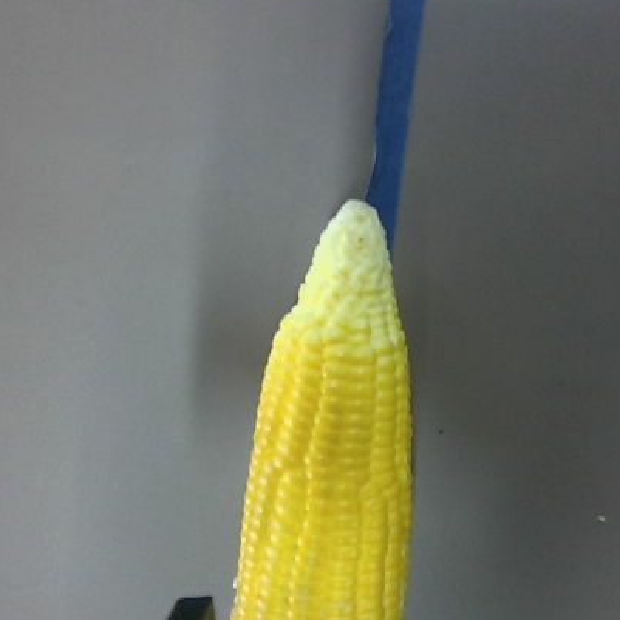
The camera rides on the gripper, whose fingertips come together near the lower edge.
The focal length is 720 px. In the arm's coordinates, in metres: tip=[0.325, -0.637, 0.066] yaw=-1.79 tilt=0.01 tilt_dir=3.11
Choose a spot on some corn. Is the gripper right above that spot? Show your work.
Corn: at (327, 518)
Spot straight below the gripper: (413, 505)
Error right in the picture ≈ -0.024 m
Error up in the picture ≈ 0.013 m
Picture right, in the arm's axes = (cos(yaw), sin(yaw)) = (cos(-1.79), sin(-1.79)) = (-0.217, -0.976)
Picture up, in the arm's axes = (-sin(yaw), cos(yaw)) = (0.976, -0.217)
Move = error right × picture right + error up × picture up = -0.024 × (-0.217, -0.976) + 0.013 × (0.976, -0.217) = (0.018, 0.021) m
Goal = tip + move = (0.325, -0.637) + (0.018, 0.021) = (0.343, -0.616) m
Distance to move = √(0.018² + 0.021²) = 0.028 m
Lined up (within 0.02 m)? 0.028 ≥ 0.02, so no
